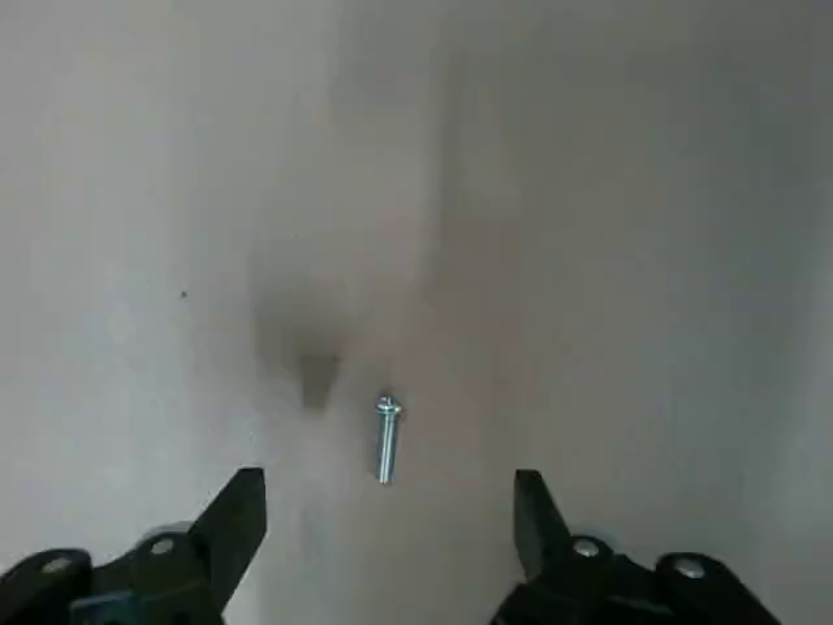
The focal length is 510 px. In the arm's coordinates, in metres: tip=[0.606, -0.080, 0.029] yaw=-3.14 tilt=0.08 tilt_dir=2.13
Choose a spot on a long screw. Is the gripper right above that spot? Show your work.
Long screw: pixel (387, 440)
Where the gripper would land: (394, 441)
Offset right in the image ≈ -0.002 m
Offset up in the image ≈ 0.000 m
Image right, in the arm's axes = (cos(yaw), sin(yaw)) = (cos(-3.14), sin(-3.14)) = (-1.000, -0.002)
Image up, in the arm's axes = (-sin(yaw), cos(yaw)) = (0.002, -1.000)
Move = offset right × image right + offset up × image up = -0.002 × (-1.000, -0.002) + 0.000 × (0.002, -1.000) = (0.002, 0.000) m
Goal = tip + move = (0.606, -0.080) + (0.002, 0.000) = (0.608, -0.080) m
Length of the move = √(0.002² + 0.000²) = 0.002 m
Lined up (within 0.02 m)? 0.002 < 0.02, so yes
